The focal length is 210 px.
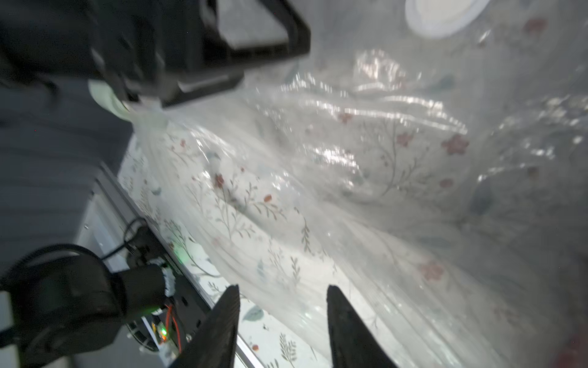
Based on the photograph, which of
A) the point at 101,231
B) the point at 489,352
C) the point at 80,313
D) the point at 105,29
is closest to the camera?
the point at 105,29

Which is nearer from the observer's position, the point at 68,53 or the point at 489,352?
the point at 68,53

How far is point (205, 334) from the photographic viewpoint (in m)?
0.064

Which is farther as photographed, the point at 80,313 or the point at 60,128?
the point at 60,128

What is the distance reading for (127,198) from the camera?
15.03 inches

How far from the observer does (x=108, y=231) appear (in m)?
0.402

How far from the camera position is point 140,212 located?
1.179 ft

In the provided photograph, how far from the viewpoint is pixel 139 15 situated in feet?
0.251

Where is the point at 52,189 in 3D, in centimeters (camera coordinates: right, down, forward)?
(-45.0, 1.5, 39.5)

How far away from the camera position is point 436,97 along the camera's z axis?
17.6 cm

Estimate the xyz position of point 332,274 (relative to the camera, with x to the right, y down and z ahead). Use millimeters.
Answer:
(45, 83, 199)

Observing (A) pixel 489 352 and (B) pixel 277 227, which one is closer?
(A) pixel 489 352

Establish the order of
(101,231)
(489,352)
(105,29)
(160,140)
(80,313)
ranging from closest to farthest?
(105,29) < (489,352) < (80,313) < (160,140) < (101,231)

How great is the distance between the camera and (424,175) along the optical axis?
174 mm

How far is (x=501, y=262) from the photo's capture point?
147mm

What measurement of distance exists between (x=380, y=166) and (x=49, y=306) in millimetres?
326

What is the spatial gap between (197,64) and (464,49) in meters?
0.211

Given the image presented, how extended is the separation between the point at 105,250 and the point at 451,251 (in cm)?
54.1

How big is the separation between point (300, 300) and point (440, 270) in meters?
0.126

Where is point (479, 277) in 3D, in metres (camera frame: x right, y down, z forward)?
(0.142, 0.066, 0.151)

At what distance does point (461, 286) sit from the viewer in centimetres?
15.5

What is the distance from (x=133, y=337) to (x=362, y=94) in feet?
1.551

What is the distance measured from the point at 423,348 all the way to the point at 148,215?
0.394 metres
